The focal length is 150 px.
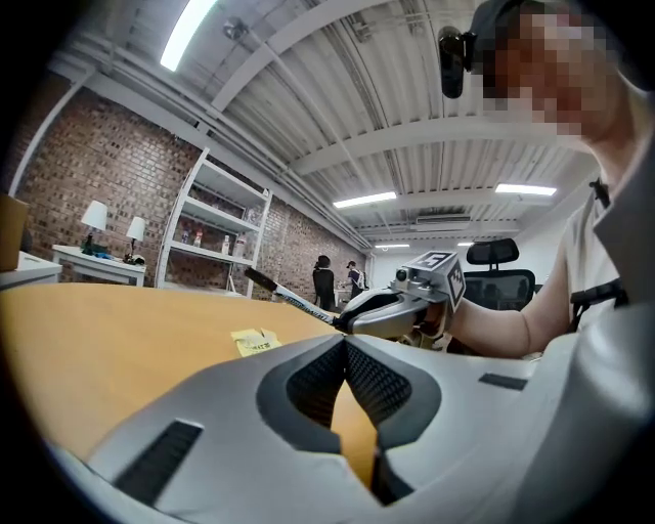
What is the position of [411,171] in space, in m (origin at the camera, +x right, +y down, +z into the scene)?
(1.295, -1.568, 2.475)

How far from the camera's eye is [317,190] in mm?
3347

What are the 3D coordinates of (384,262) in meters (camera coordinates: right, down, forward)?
(1.494, 0.179, 5.198)

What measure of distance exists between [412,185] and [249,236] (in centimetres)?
318.6

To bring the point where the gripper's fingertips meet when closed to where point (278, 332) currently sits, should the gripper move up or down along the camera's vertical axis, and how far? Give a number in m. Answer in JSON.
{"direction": "down", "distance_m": 0.128}

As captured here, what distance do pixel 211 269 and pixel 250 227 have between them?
2.684ft

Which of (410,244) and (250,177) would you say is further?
(410,244)

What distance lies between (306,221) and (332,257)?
134.0cm

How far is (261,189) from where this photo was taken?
233.6 centimetres

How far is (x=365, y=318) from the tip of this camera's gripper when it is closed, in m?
0.054

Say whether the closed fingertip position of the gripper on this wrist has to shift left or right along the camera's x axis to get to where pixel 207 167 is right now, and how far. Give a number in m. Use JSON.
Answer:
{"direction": "left", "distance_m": 1.336}

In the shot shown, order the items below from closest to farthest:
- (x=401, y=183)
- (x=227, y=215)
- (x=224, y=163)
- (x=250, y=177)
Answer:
(x=227, y=215) < (x=224, y=163) < (x=250, y=177) < (x=401, y=183)

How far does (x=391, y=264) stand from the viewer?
16.622 feet

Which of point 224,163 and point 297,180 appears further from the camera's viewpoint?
point 297,180

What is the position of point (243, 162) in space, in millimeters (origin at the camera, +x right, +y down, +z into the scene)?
(-1528, -1493, 1971)

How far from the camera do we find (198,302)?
1.344 feet

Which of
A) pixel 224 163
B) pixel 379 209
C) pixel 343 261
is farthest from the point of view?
pixel 343 261

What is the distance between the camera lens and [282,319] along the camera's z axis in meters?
0.462

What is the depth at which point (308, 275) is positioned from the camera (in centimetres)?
341.4

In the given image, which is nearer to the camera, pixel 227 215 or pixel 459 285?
pixel 459 285

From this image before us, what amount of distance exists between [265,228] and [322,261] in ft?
4.075

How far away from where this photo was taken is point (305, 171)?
234.6 centimetres

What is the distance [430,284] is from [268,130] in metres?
2.776

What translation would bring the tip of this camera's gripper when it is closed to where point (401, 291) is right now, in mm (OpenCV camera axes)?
(83, -3, 110)

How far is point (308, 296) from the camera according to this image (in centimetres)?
339.9

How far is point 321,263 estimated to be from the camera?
2027 mm

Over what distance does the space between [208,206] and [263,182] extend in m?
1.397
